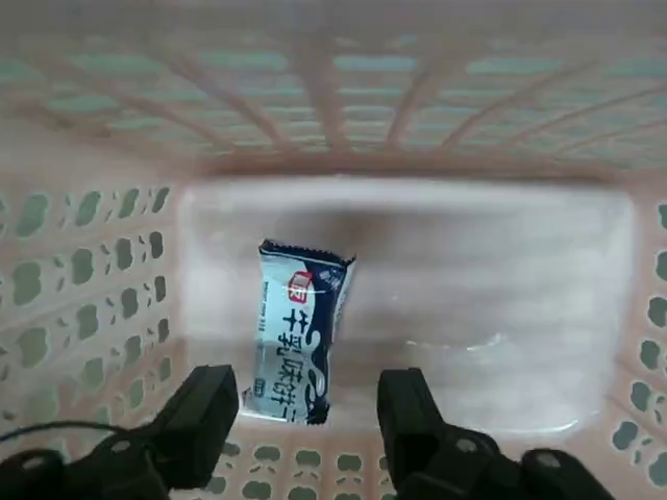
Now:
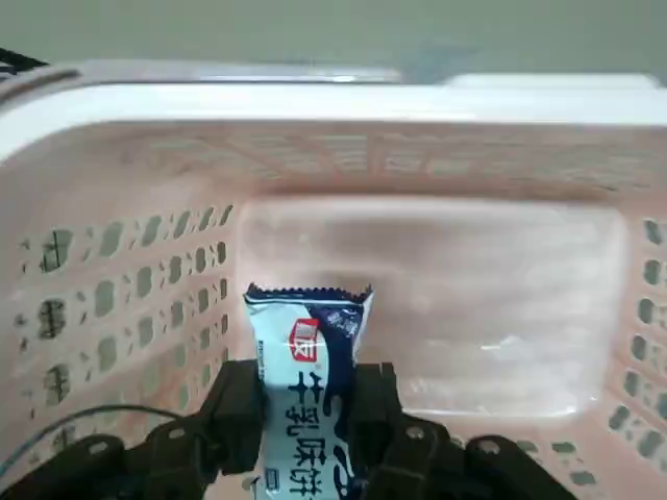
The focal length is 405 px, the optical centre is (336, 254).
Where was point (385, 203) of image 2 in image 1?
[353, 185]
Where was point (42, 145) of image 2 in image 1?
out of view
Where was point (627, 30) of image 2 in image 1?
out of view
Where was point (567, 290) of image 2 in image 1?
[566, 287]
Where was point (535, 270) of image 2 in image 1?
[529, 264]
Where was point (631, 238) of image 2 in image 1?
[642, 226]
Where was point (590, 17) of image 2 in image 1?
out of view
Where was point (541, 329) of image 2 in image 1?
[535, 332]
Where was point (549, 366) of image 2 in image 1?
[544, 374]
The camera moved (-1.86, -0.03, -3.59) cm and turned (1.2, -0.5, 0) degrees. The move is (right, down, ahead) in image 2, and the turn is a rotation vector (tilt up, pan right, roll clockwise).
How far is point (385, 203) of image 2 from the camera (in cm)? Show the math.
In image 1: (353, 185)
Lens distortion: small
Without the rotation = (353, 185) rotated by (-1.2, 0.5, 0) degrees = (356, 194)
Disparity in x = 356 - 385 = -29 px
Pixels from centre = 356 - 336 = 20 px
Depth = (focal length * move right - pixels from centre * move ahead) / disparity = (405 * (-1.86) - 20 * (-3.59)) / (-29) = (-753.3 - (-71.8)) / (-29) = -681.5 / (-29) = 23.5 cm
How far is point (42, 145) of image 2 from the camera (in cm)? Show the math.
In image 1: out of view, so can't triangulate
Estimated depth: about 8.6 cm
